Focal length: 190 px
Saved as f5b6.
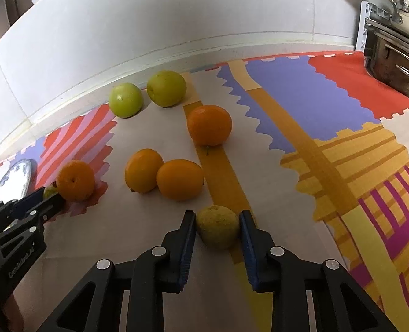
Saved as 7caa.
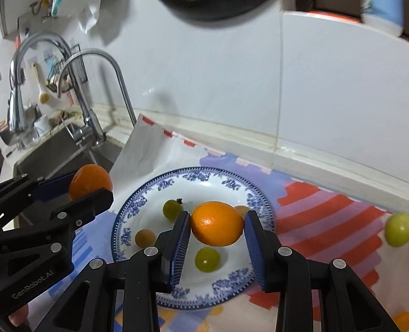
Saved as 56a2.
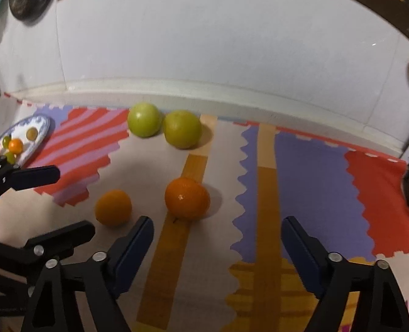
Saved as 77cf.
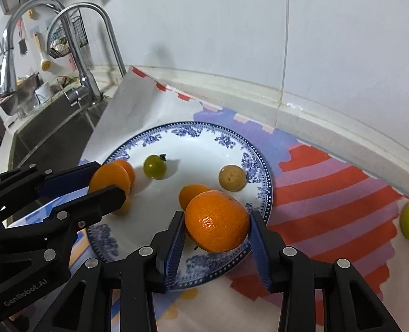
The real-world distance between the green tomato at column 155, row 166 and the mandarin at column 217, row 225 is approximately 13 cm.
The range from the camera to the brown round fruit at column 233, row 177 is 19 cm.
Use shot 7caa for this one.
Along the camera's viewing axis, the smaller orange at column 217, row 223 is 11 cm out.
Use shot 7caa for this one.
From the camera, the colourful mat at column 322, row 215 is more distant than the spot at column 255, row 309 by 7 cm.
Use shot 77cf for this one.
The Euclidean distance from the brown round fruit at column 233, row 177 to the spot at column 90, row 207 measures 13 cm.
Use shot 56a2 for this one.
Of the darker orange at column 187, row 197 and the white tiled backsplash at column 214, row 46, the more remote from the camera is the white tiled backsplash.
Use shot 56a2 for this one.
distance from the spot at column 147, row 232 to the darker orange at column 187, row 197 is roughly 6 cm
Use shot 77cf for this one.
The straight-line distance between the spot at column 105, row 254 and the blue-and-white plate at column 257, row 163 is 19 cm.
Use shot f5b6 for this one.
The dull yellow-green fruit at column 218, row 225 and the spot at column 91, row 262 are 11 cm apart.
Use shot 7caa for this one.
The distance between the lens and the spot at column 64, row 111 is 78 cm.
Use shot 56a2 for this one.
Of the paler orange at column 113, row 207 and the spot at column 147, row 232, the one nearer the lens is the spot at column 147, row 232.
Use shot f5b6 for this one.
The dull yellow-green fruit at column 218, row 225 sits 11 cm from the camera.
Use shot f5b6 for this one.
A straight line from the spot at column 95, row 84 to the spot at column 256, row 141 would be 27 cm long.
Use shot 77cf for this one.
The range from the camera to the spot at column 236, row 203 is 11 cm.
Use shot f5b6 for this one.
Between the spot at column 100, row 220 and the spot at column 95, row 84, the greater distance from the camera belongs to the spot at column 95, row 84.
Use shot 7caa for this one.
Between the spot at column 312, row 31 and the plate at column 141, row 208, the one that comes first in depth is the spot at column 312, row 31.
